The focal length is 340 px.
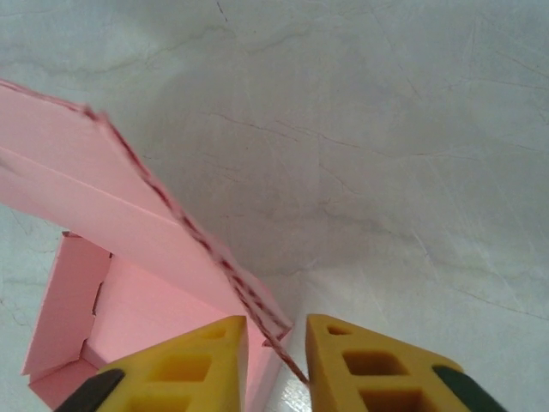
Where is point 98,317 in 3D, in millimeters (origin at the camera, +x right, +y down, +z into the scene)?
(-129, 83, 251)

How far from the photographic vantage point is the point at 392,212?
0.180 meters

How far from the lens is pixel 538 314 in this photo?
0.154m

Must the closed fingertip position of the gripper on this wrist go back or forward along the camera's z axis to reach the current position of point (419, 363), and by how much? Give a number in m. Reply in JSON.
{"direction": "back", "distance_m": 0.029}

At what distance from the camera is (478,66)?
16.9 centimetres

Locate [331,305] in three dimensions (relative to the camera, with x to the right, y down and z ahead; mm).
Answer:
(34, 55, 189)

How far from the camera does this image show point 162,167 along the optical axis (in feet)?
0.783

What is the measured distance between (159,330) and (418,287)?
168 millimetres

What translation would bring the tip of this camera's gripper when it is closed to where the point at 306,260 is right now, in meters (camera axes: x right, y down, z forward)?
(0.020, -0.004, 0.103)

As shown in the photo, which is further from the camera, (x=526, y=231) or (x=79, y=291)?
(x=79, y=291)

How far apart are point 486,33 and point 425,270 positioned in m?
0.124

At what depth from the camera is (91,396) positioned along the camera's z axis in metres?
0.056

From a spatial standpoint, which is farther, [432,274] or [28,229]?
[28,229]

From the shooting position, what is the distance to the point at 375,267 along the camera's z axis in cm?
18.2

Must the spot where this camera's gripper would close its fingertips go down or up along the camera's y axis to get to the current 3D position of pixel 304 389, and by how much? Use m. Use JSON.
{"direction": "down", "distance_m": 0.069}

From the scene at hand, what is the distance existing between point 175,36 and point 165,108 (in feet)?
0.174

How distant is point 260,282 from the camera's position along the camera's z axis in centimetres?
20.3

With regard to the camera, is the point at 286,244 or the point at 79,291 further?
the point at 79,291

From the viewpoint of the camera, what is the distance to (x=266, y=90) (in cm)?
21.2

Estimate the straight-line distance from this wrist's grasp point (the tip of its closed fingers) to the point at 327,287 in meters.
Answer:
0.103

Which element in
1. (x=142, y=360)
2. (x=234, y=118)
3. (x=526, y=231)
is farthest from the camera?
(x=234, y=118)

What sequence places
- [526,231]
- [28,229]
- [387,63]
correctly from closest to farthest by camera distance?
[526,231], [387,63], [28,229]

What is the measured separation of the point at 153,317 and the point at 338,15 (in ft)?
0.744

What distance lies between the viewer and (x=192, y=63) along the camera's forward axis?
0.770 ft

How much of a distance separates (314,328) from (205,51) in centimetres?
21.1

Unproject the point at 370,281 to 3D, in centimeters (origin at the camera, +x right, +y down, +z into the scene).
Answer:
(5.4, 4.0, 18.2)

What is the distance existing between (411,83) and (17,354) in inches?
14.32
